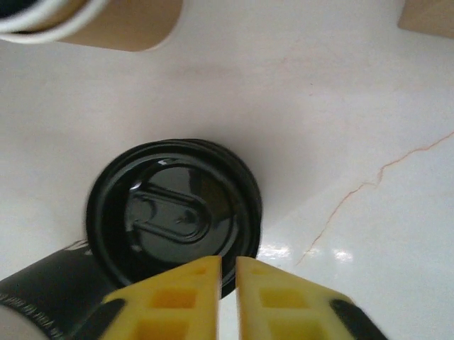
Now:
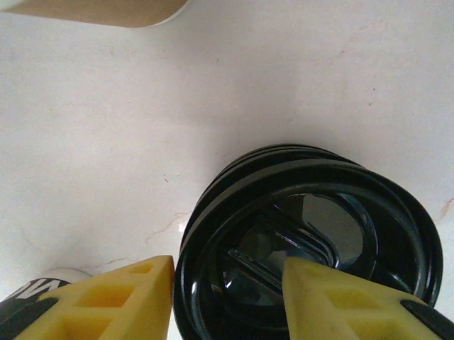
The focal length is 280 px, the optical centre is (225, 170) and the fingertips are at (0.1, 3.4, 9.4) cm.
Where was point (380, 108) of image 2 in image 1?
[317, 98]
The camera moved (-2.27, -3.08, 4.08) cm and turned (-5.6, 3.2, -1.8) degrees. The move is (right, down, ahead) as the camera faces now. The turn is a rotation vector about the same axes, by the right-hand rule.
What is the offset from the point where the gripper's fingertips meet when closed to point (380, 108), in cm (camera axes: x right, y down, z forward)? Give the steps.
In image 1: (317, 98)
Lens distortion: small
Corrected for the turn = (317, 98) rotated by (5.6, -3.2, 1.8) degrees = (305, 72)
Disparity in x = 305 - 380 = -75 px
Pixels from centre = 305 - 225 = 80 px
Depth = (focal length * move right - pixels from centre * move ahead) / disparity = (280 * (-2.27) - 80 * 4.08) / (-75) = (-635.6 - 326.4) / (-75) = -962 / (-75) = 12.8 cm
Right of the camera = (x - centre x) * depth / focal length = (380 - 225) * 12.8 / 280 = 7.1 cm
Down from the camera = (y - centre y) * depth / focal length = (108 - 170) * 12.8 / 280 = -2.8 cm
From the fingertips = (right, down, depth) - fingertips = (7.1, -2.8, 12.8) - (0.1, 3.4, 9.4) = (7.0, -6.2, 3.4) cm
If I closed now, would that point be between the fingertips? no
